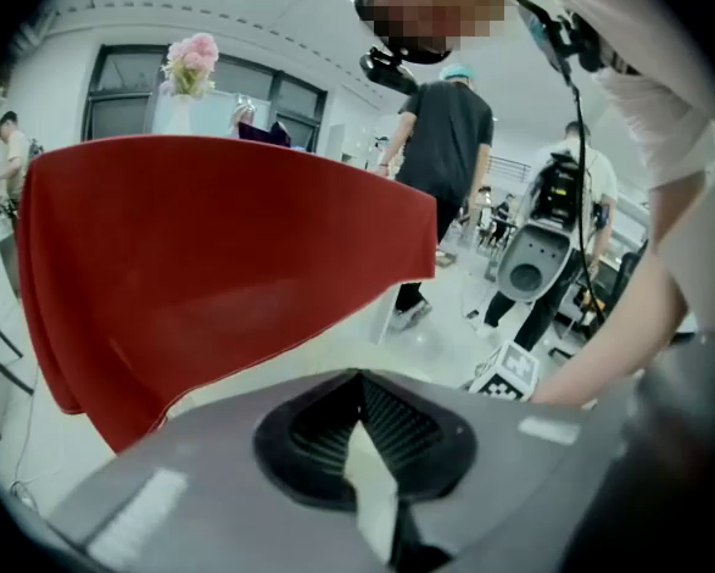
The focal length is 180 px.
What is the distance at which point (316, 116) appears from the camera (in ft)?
8.072

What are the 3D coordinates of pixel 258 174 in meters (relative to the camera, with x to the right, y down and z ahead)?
(-0.104, -0.117, 0.160)

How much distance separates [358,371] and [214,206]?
0.623ft

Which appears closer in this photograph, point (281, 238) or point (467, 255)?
point (281, 238)

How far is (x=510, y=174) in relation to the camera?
3.804 m

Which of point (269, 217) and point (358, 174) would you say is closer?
point (269, 217)

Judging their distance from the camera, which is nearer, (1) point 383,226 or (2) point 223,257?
(2) point 223,257

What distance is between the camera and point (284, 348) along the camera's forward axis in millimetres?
284

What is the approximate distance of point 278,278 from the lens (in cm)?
22.6

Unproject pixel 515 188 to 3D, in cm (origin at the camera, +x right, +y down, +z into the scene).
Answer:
(451.6, -273.9, 385.7)

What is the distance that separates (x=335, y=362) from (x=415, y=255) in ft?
1.243

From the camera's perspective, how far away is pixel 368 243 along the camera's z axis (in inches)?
13.46

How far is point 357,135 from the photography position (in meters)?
2.509

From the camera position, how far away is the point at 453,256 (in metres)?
2.799

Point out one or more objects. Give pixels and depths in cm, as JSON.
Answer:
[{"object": "red cloth", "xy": [207, 267], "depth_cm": 15.4}]

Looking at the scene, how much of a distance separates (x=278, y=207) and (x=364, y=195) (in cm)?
15.7

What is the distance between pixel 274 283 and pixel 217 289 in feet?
0.232

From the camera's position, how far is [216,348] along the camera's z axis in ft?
0.628
